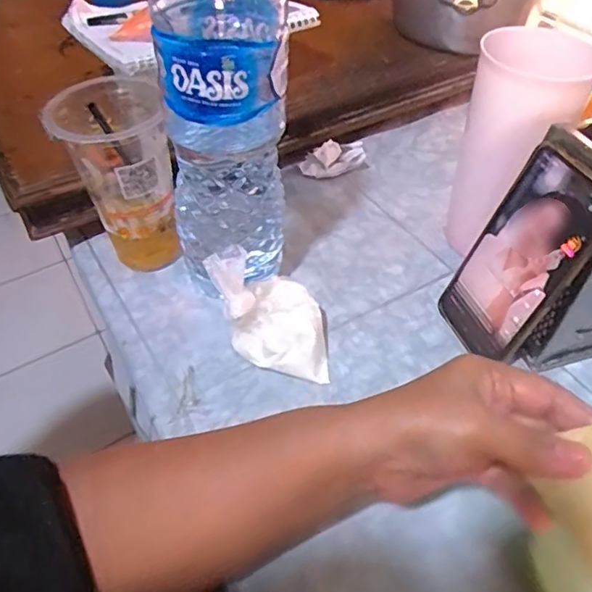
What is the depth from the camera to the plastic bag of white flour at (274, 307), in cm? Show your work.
Edges: (203, 261), (328, 383)
True size across the line of sight ≈ 13.2 cm
Size in the image = √((328 - 203)² + (383 - 261)²) = 175 px
Focal length ≈ 570 px
Distance from the camera = focal length × true size / size in the image = 570 × 13.2 / 175 = 43.0 cm
